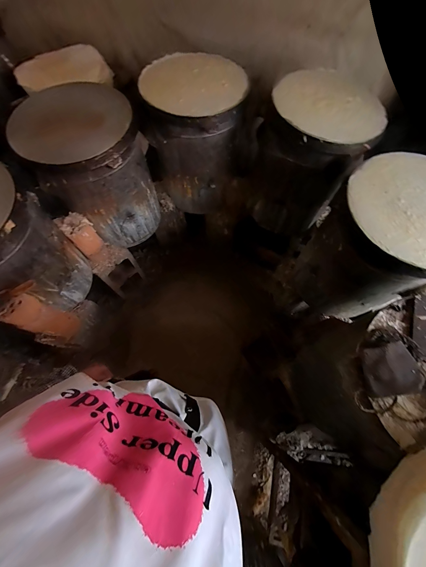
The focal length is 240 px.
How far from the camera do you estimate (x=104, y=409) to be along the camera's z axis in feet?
0.94

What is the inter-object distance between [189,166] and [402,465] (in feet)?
3.58

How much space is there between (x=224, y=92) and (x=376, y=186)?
58.9 cm

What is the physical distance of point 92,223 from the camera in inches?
39.30

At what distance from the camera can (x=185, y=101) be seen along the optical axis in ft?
2.67

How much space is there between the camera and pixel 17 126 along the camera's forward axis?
0.80m

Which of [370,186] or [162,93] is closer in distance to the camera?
[370,186]

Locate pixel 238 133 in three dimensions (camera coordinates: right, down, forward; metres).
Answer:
(0.100, -0.591, 0.946)

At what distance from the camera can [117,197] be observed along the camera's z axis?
0.91 meters

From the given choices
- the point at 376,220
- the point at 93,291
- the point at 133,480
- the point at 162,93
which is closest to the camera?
the point at 133,480

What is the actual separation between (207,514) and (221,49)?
5.336ft

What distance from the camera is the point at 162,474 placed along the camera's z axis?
0.800 feet

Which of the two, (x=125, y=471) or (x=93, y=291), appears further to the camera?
(x=93, y=291)

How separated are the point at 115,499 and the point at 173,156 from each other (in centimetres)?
105.8

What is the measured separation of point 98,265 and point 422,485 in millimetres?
1232

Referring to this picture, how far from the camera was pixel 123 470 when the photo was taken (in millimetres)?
232

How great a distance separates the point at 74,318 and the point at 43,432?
0.89m

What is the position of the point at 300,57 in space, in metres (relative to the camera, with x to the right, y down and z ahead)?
(0.362, -0.938, 1.000)

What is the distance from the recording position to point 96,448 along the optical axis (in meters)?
0.24

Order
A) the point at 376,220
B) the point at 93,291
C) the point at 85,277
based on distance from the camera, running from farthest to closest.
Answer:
1. the point at 93,291
2. the point at 85,277
3. the point at 376,220

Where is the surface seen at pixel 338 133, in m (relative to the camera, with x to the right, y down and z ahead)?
(0.408, -0.487, 0.779)

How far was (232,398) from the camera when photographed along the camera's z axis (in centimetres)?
131.0

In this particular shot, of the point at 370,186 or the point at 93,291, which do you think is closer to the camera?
the point at 370,186
